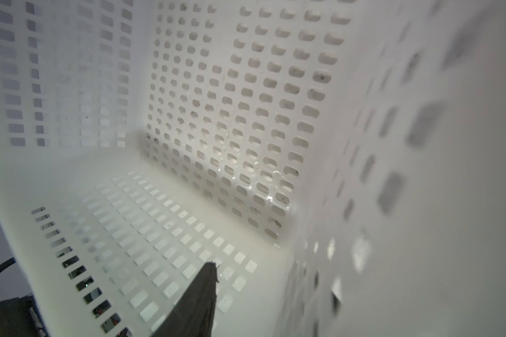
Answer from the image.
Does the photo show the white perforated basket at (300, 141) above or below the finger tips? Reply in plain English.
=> The white perforated basket at (300, 141) appears above the finger tips in the photo.
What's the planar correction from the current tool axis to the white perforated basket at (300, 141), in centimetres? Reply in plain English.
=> Roughly 3.2 cm to the right and 4.2 cm up.
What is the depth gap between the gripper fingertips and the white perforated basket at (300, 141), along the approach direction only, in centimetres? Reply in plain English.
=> Looks like 5.8 cm.
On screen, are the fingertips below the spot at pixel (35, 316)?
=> No.
